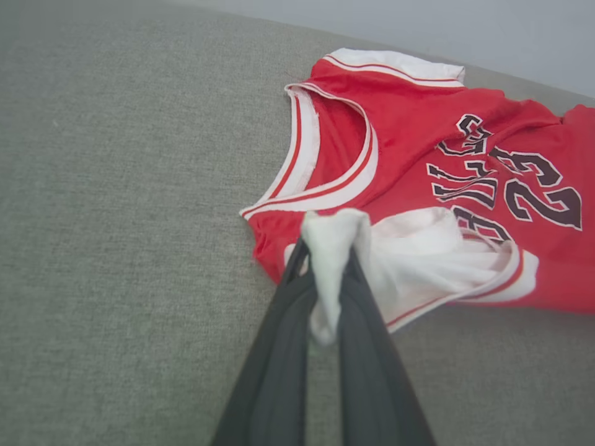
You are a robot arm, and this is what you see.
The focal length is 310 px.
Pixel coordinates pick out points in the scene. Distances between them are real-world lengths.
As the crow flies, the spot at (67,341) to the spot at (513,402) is 25 cm.
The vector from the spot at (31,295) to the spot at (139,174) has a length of 9 cm.
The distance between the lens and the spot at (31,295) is 17 cm.
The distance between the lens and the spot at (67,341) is 16 cm.
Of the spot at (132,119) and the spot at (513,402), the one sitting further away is the spot at (132,119).
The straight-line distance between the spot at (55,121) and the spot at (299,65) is 22 cm.
